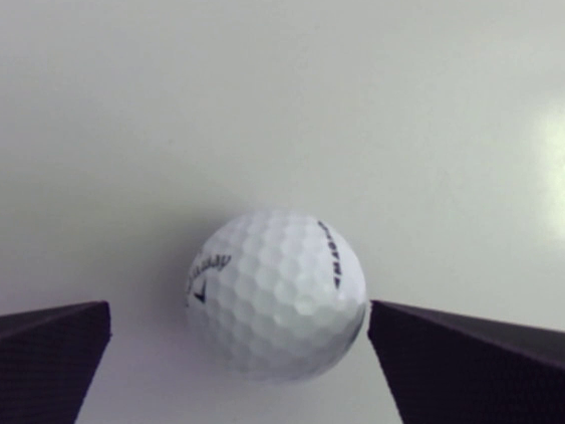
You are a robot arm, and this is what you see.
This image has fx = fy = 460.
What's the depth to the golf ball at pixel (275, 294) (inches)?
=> ~3.7 inches
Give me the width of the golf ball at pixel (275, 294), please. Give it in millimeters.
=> ~41 millimeters
